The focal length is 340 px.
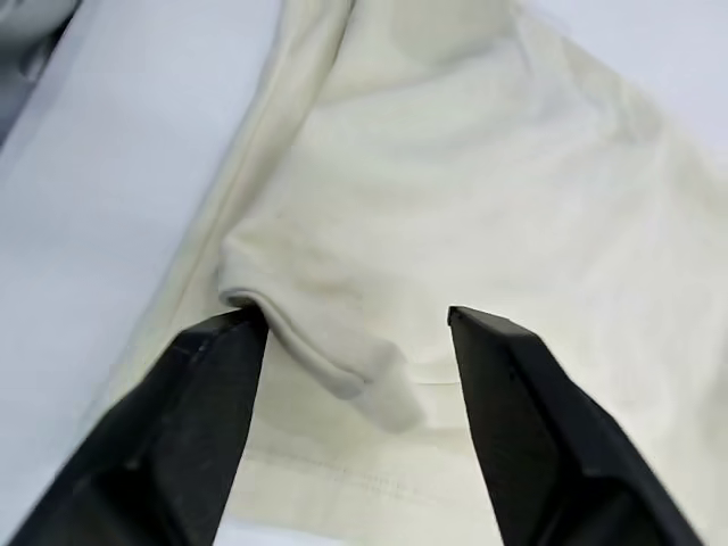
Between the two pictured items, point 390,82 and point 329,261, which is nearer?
point 329,261

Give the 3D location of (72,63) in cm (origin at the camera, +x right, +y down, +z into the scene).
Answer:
(-9.4, -7.4, 11.0)

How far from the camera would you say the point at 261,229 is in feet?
0.38

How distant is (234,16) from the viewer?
0.13 m

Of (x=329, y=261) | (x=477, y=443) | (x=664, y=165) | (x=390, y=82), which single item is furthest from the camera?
(x=664, y=165)

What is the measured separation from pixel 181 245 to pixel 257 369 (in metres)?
0.05

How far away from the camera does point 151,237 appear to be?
4.26 inches

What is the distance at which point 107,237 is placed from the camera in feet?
0.34

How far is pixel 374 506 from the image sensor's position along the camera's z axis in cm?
11.4

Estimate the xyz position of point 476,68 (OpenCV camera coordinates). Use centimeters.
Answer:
(5.4, -10.7, 16.6)

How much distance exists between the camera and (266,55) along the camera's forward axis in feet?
0.44

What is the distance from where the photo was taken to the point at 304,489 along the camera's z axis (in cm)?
10.6

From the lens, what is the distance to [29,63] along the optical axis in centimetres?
10.9

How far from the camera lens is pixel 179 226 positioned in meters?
0.11

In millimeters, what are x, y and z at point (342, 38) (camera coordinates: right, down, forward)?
(-8, -107, 145)

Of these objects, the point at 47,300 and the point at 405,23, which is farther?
the point at 405,23

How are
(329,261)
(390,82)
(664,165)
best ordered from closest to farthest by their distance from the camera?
(329,261)
(390,82)
(664,165)

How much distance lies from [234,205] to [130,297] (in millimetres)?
43

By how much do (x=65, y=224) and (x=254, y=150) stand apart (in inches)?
2.44

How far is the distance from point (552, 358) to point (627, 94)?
22.5 cm

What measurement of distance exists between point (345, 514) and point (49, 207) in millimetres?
130

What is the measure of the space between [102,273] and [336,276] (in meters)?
0.07

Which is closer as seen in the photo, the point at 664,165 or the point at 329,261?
the point at 329,261
